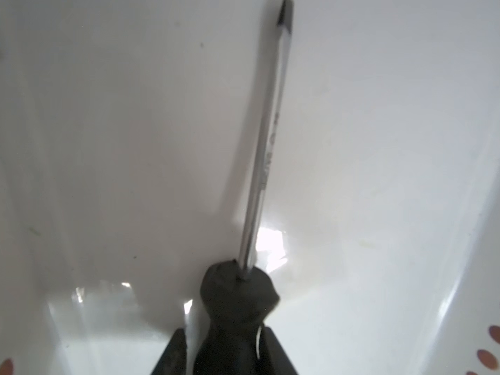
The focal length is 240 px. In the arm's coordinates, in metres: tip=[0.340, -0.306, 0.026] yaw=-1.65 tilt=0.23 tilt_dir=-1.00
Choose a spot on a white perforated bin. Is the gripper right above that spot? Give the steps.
White perforated bin: pixel (79, 101)
Where the gripper would land: (222, 338)
Error right in the picture ~ -0.041 m
Error up in the picture ~ 0.082 m
Picture right, in the arm's axes = (cos(yaw), sin(yaw)) = (cos(-1.65), sin(-1.65)) = (-0.079, -0.997)
Picture up, in the arm's axes = (-sin(yaw), cos(yaw)) = (0.997, -0.079)
Move = error right * picture right + error up * picture up = -0.041 * (-0.079, -0.997) + 0.082 * (0.997, -0.079) = (0.085, 0.034) m
New position = tip + move = (0.340, -0.306) + (0.085, 0.034) = (0.425, -0.272) m
Length of the move = sqrt(0.085**2 + 0.034**2) = 0.092 m
Lined up (within 0.02 m)? 0.092 >= 0.02, so no
